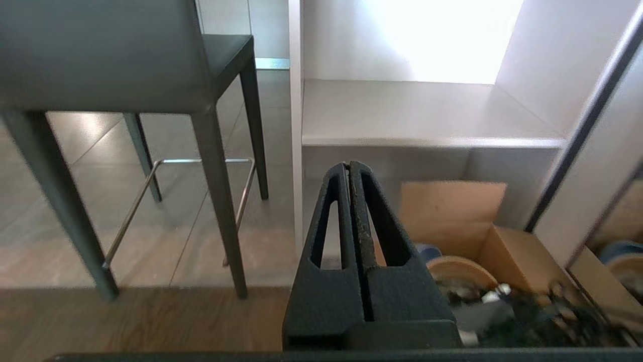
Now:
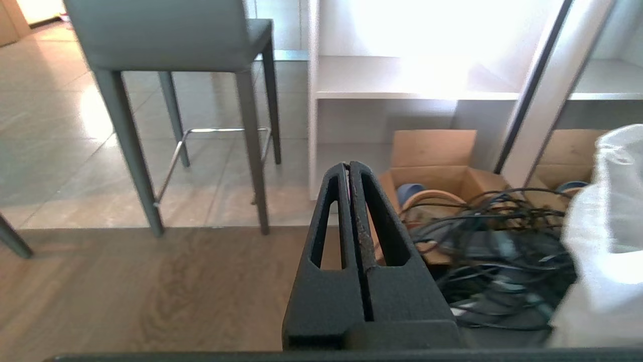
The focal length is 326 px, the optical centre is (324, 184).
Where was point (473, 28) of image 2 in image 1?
[499, 49]
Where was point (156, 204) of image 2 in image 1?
[107, 264]
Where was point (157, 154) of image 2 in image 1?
[128, 183]
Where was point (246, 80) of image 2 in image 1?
[207, 125]
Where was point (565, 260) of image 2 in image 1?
out of view
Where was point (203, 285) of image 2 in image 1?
out of view
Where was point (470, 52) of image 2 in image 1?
[494, 77]
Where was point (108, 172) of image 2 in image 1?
hidden
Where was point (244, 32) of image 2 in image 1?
[202, 63]
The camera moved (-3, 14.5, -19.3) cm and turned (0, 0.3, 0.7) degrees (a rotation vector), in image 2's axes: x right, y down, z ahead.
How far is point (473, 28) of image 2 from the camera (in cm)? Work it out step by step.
In image 1: (499, 49)
Lens distortion: small
Corrected for the turn = (499, 49) rotated by (0, -0.3, -0.7) degrees = (495, 47)
Disparity in x = 495 - 473 = 22 px
Pixels from centre = 495 - 324 = 171 px
Depth = (focal length × move right - pixels from centre × move ahead) / disparity = (326 × (-3) - 171 × (-19.3)) / 22 = (-978 - (-3300.3)) / 22 = 2322.3 / 22 = 105.6 cm
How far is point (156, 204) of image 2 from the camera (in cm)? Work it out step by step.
In image 1: (107, 264)
Lens distortion: small
Corrected for the turn = (107, 264) rotated by (0, -0.3, -0.7) degrees = (106, 267)
Disparity in y = 267 - 204 = 63 px
Pixels from centre = 267 - 184 = 83 px
Depth = (focal length × move down - pixels from centre × move ahead) / disparity = (326 × 14.5 - 83 × (-19.3)) / 63 = (4727 - (-1601.9)) / 63 = 6328.9 / 63 = 100.5 cm
